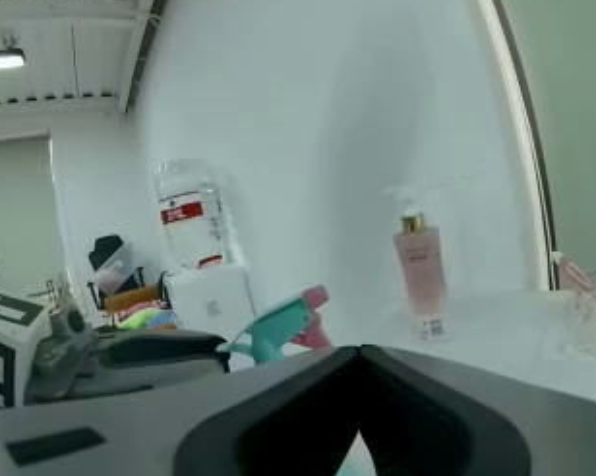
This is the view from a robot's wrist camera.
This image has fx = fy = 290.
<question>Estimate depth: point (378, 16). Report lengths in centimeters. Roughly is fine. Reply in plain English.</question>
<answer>Measured from the camera, point (378, 16) is 49 cm away.</answer>
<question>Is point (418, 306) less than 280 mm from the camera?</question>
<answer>no</answer>
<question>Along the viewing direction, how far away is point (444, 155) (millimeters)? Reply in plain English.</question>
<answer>Point (444, 155) lies at roughly 461 mm from the camera.</answer>
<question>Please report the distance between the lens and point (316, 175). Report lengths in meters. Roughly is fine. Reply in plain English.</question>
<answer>Point (316, 175) is at a depth of 0.77 m.</answer>
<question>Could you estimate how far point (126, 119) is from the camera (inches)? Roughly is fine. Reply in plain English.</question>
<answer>In camera coordinates, point (126, 119) has a depth of 146 in.</answer>
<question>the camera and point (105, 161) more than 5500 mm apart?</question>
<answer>no</answer>
